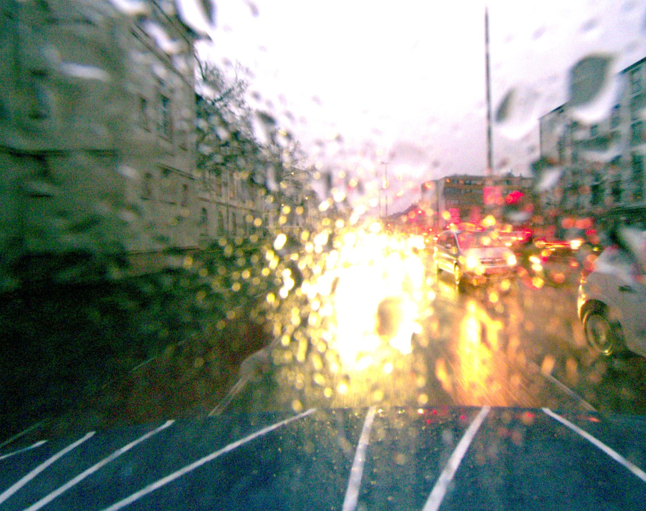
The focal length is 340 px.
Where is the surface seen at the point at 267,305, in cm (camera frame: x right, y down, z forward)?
(-129, 123, 895)

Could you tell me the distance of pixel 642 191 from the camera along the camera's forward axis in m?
25.3

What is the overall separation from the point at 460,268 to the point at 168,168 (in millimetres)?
14000

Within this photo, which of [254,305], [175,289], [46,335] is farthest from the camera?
[175,289]

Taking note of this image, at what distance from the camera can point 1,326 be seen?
7640mm

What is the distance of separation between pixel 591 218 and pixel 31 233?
4896 cm

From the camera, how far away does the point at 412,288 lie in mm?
9715

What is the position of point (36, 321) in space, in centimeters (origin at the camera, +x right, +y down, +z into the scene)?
(-563, 130, 792)

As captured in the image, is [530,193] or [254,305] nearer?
[254,305]

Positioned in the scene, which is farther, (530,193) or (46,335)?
(530,193)

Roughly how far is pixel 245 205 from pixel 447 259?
1321 inches

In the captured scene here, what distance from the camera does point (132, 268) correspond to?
14.3 meters

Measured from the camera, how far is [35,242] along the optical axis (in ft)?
46.8

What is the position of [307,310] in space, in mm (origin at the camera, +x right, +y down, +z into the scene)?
(-253, 1241, 7979)

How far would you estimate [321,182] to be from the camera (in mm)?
42621

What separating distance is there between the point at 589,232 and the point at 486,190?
28.7m

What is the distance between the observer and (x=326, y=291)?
10.5 m

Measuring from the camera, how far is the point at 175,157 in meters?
17.4

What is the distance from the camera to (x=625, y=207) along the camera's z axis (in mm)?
31354

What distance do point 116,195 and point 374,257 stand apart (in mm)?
10989

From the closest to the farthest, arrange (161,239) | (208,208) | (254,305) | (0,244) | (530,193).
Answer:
(254,305) → (530,193) → (0,244) → (161,239) → (208,208)

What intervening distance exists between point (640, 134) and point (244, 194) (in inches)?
1694

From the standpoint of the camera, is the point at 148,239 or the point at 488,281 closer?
the point at 488,281
